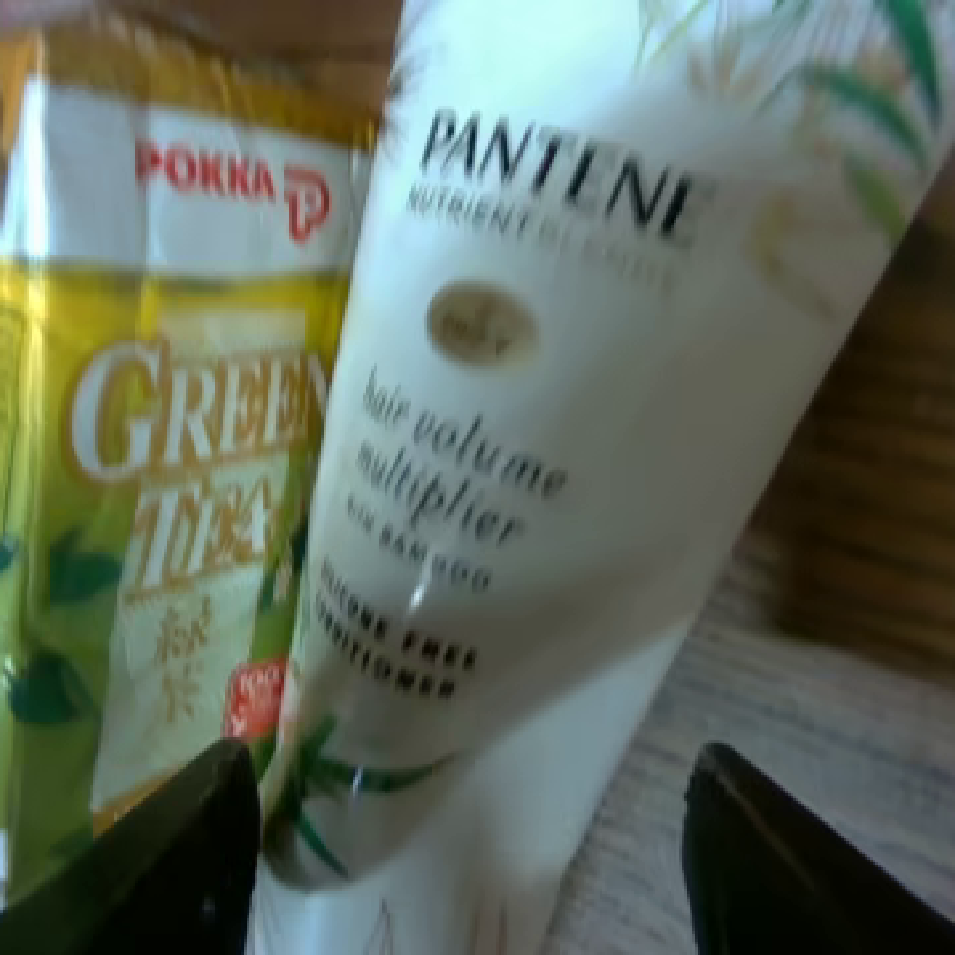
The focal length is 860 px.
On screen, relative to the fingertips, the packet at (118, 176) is higher.
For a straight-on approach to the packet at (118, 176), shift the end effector 3.6 centimeters to the left and 6.2 centimeters up.
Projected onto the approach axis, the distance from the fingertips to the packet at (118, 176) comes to 2.2 centimeters.
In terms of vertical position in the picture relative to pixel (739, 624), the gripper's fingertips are further down.
